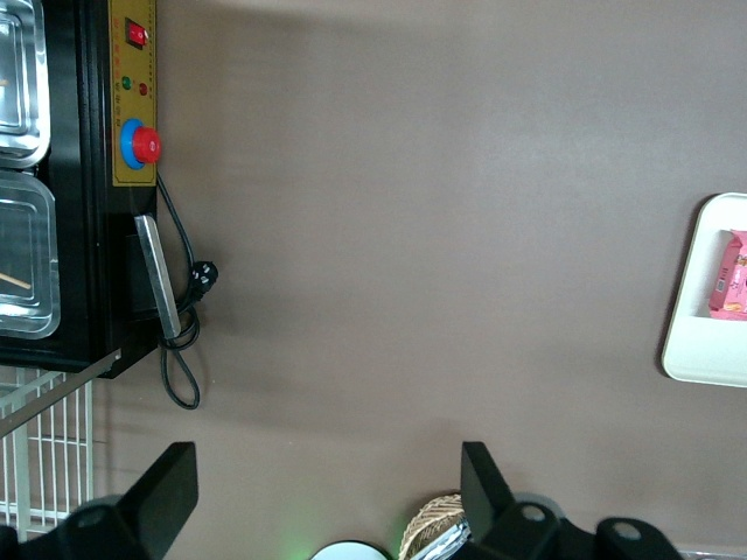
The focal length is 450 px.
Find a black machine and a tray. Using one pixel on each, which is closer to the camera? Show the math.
Black machine: pixel (82, 175), depth ≈ 46.7 cm
Tray: pixel (702, 350), depth ≈ 61.5 cm
Depths: 46.7 < 61.5
Closer to the camera: black machine
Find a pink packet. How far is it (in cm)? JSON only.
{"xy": [728, 275], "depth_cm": 56.6}
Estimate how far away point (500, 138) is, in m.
0.575
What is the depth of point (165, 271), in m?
0.547
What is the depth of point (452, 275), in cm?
61.4
